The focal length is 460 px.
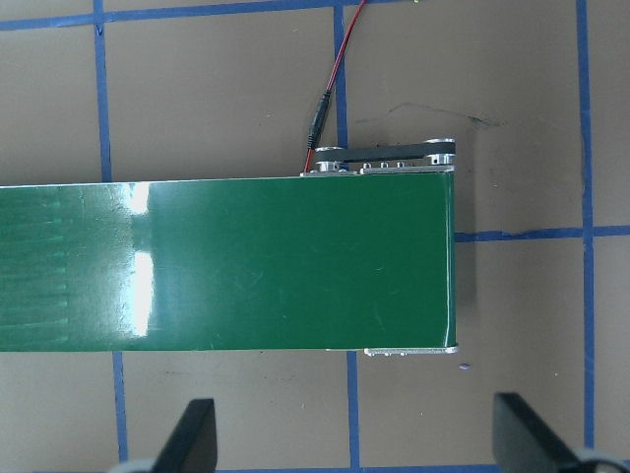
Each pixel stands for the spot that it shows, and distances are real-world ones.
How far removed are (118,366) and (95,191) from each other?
0.19m

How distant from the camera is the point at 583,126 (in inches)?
17.56

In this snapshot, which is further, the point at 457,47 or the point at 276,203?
the point at 457,47

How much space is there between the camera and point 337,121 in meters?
0.45

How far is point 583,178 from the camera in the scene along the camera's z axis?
1.474 ft

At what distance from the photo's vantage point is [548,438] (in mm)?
116

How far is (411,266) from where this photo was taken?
390mm

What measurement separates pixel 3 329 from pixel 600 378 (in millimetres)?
576

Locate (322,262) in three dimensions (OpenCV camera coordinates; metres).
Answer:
(0.003, 0.023, 0.393)

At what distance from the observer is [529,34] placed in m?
0.44

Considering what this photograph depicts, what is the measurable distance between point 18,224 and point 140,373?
0.620 ft

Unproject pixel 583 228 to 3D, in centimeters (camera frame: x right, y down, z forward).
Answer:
(26.3, -0.8, 45.2)

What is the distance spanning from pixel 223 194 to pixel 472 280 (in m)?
0.26

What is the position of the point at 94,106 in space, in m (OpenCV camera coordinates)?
(-0.228, -0.131, 0.461)

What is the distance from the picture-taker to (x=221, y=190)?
394 millimetres

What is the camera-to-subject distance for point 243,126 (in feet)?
1.50

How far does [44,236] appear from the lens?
403mm

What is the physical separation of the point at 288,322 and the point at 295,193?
112 millimetres

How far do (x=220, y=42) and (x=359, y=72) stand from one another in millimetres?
142

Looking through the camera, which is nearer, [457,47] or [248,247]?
[248,247]

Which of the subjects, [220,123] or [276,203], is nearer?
[276,203]
